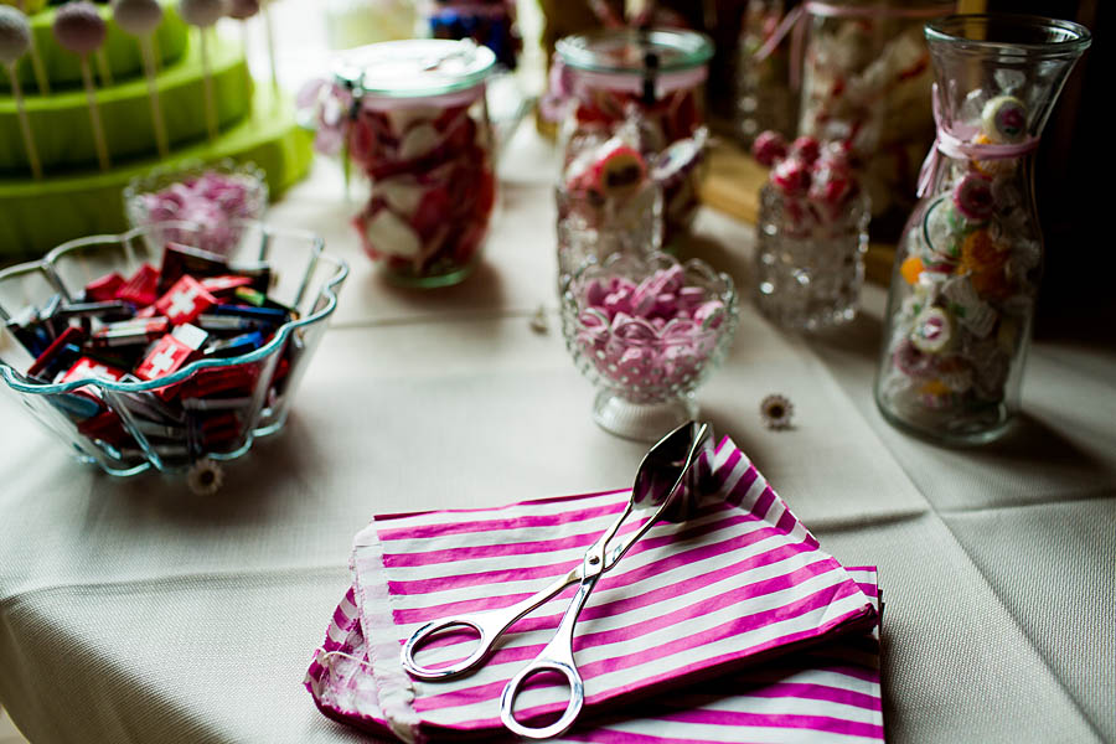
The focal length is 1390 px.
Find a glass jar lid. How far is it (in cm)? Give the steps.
Location: (414, 67)
Edge pixels: (334, 71), (495, 63)
Apparent size = sqrt((495 - 334)**2 + (71 - 63)**2) = 161 px
Physical size ~ 10.2 cm
Depth = focal length * physical size / apparent size = 1390 * 10.2 / 161 = 88.1 cm
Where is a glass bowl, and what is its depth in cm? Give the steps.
Location: (647, 337)
Edge pixels: (630, 437), (662, 253)
Apparent size = sqrt((662 - 630)**2 + (437 - 253)**2) = 187 px
Physical size ~ 9.8 cm
Depth = focal length * physical size / apparent size = 1390 * 9.8 / 187 = 72.8 cm
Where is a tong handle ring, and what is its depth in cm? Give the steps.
Location: (443, 625)
Edge pixels: (403, 664), (502, 625)
Apparent size = sqrt((502 - 403)**2 + (664 - 625)**2) = 106 px
Physical size ~ 4.4 cm
Depth = focal length * physical size / apparent size = 1390 * 4.4 / 106 = 57.7 cm
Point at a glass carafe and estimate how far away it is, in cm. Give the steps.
Location: (972, 231)
Edge pixels: (939, 439), (1013, 15)
Apparent size = sqrt((1013 - 939)**2 + (439 - 15)**2) = 430 px
Physical size ~ 21.8 cm
Depth = focal length * physical size / apparent size = 1390 * 21.8 / 430 = 70.5 cm
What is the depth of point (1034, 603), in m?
0.634
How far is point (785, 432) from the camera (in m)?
0.754
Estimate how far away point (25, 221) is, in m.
0.932
